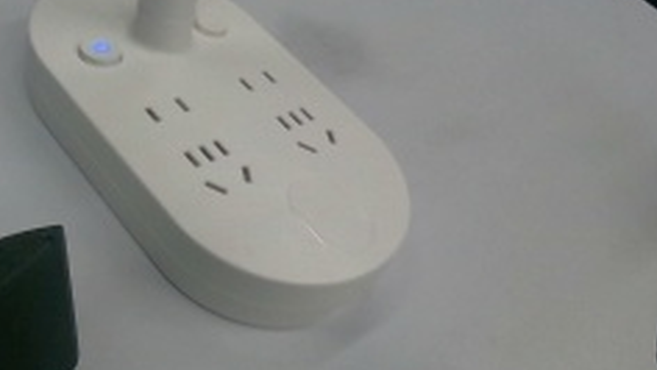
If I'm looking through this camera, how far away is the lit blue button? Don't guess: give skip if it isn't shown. 0.225 m, roughly.
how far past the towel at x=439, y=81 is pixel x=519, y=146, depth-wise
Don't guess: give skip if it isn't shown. skip
